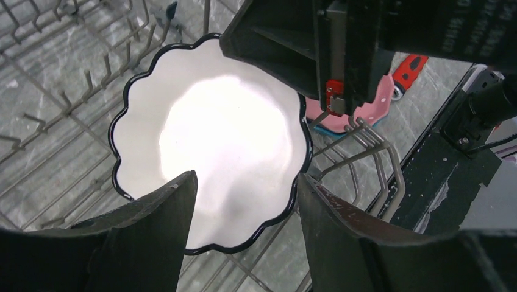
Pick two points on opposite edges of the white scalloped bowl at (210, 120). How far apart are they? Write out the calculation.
Physical span ≈ 14.0 cm
Opposite edges: (135, 76), (288, 214)
Apparent span = √((288 − 135)² + (214 − 76)²) = 206 px
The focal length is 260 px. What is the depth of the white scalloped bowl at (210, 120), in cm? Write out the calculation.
Distance = focal length × physical span / apparent span = 260 × 14.0 / 206 = 17.7 cm
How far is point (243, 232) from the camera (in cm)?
16.1
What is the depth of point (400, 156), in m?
0.408
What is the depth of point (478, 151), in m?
0.428
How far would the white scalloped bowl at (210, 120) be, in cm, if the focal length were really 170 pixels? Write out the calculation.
Distance = focal length × physical span / apparent span = 170 × 14.0 / 206 = 11.6 cm
